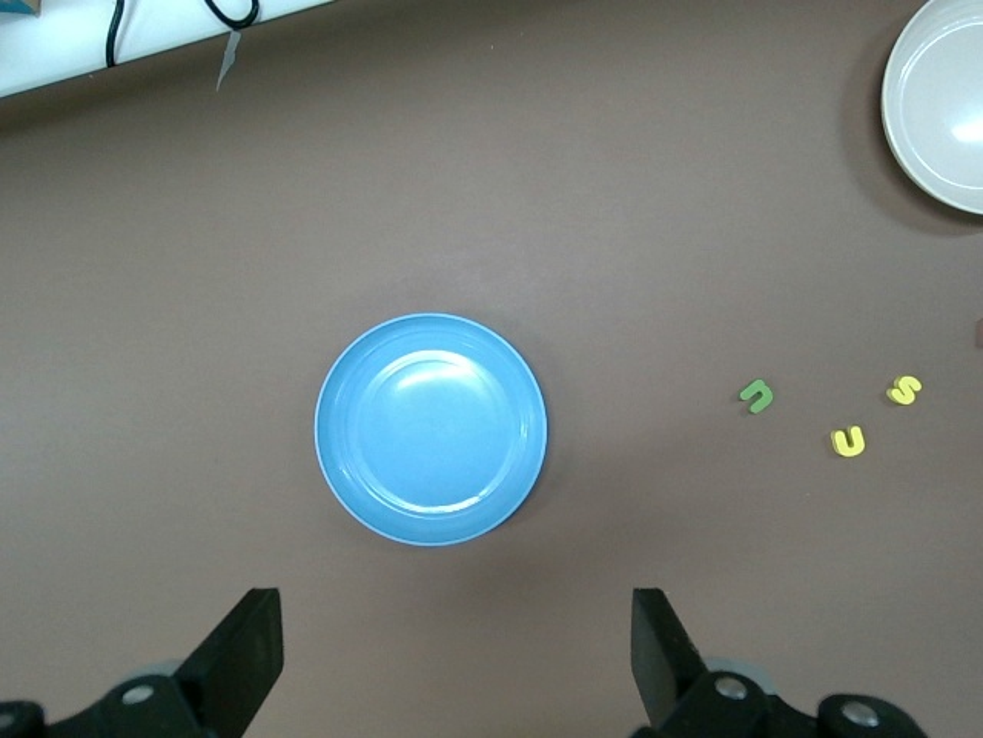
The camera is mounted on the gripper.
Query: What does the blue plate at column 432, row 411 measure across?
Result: 7.8 in
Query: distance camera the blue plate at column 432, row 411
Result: 20.5 in
